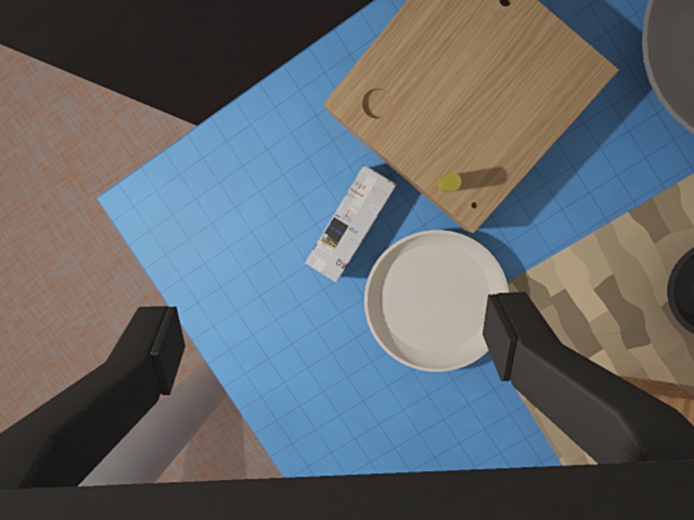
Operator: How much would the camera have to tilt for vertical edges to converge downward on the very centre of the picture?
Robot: 7 deg
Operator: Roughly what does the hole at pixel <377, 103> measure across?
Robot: 22 millimeters
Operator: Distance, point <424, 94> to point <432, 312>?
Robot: 173 millimeters
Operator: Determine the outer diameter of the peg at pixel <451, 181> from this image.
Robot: 12 millimeters
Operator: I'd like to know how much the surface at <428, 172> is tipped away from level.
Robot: 0 deg
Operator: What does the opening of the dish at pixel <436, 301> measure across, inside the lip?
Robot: 109 millimeters
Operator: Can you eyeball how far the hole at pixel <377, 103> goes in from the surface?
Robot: 5 millimeters
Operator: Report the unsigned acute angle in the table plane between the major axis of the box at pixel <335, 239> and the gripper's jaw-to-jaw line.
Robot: 57 deg
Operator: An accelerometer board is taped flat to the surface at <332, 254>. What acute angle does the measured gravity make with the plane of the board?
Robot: 90 deg
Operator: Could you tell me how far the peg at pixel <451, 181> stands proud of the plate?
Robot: 35 millimeters
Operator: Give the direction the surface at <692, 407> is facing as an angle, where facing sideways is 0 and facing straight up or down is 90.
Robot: 89 deg
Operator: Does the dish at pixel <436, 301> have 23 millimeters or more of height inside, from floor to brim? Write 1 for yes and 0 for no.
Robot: 0
